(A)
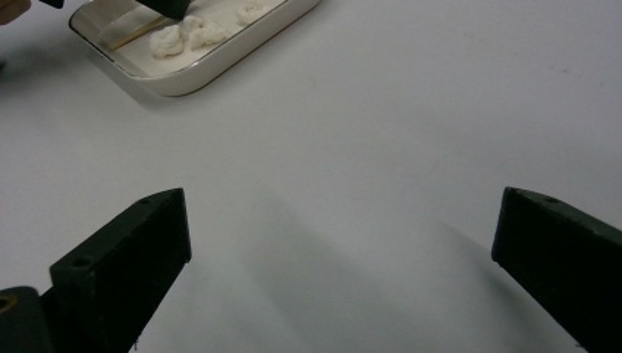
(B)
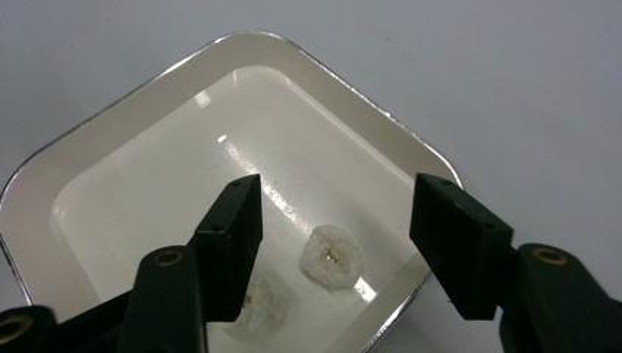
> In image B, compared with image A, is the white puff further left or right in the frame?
right
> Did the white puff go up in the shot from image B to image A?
yes
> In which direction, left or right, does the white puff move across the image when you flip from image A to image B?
right
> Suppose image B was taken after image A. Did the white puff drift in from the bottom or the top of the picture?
the top
